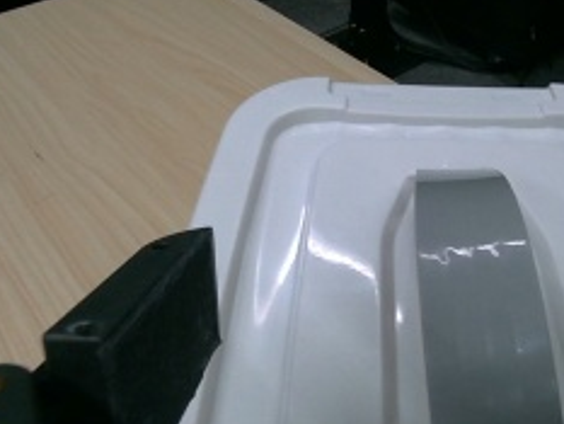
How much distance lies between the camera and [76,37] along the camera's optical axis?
1.703 feet

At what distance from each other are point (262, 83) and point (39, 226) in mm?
202

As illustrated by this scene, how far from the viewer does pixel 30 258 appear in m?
0.342

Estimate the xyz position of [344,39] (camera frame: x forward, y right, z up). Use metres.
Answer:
(1.653, 0.202, 0.542)

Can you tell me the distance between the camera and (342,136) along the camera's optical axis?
201 mm

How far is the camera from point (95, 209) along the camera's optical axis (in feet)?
1.202

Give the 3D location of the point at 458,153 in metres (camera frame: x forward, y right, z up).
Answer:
(0.193, 0.067, 0.022)

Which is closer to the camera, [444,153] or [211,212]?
[211,212]

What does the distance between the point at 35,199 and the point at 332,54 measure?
10.54 inches

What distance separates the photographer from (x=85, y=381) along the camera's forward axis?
0.215 feet

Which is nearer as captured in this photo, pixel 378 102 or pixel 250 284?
pixel 250 284

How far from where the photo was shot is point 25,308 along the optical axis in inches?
12.51

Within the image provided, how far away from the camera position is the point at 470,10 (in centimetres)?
155.3

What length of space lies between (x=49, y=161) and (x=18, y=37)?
188 mm

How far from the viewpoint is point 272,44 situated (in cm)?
49.4

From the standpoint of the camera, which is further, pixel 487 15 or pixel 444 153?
pixel 487 15

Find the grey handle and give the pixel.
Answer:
[482,328]

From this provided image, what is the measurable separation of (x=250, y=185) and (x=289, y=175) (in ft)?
0.059
